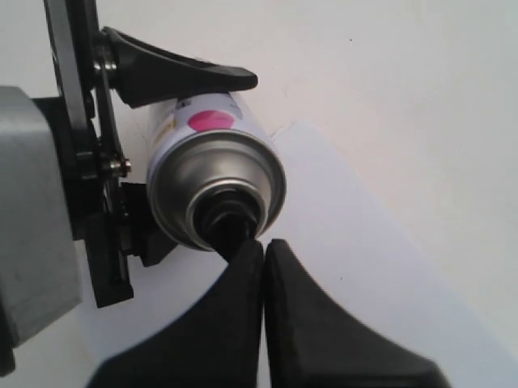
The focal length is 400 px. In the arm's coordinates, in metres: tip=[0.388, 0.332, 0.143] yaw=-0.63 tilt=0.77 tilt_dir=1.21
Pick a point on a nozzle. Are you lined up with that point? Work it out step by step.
Nozzle: at (228, 221)
Going straight down, the gripper lands at: (314, 316)
Offset right in the picture: about -0.015 m
Offset up in the picture: about 0.025 m
Picture right, in the arm's axes = (cos(yaw), sin(yaw)) = (cos(-0.63), sin(-0.63)) = (0.808, -0.589)
Picture up, in the arm's axes = (-sin(yaw), cos(yaw)) = (0.589, 0.808)
Move = offset right * picture right + offset up * picture up = -0.015 * (0.808, -0.589) + 0.025 * (0.589, 0.808) = (0.003, 0.029) m
New position = tip + move = (0.388, 0.332) + (0.003, 0.029) = (0.391, 0.361) m
Distance to move = sqrt(0.003^2 + 0.029^2) = 0.029 m
Lined up (within 0.02 m)? 0.029 >= 0.02, so no
